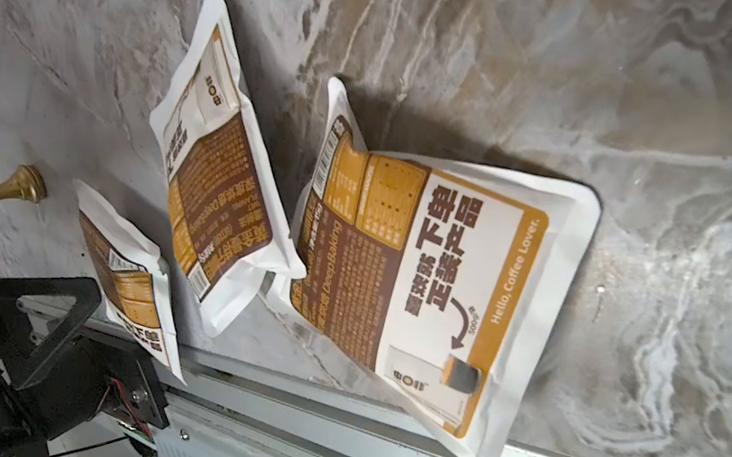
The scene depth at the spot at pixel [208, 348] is 366 millimeters.
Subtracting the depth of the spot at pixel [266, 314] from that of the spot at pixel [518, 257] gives -135 millimeters.
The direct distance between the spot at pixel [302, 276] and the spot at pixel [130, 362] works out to 287 millimeters.
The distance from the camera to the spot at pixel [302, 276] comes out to 221 millimeters.
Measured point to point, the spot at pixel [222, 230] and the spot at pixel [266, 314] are 83 millimeters apart.
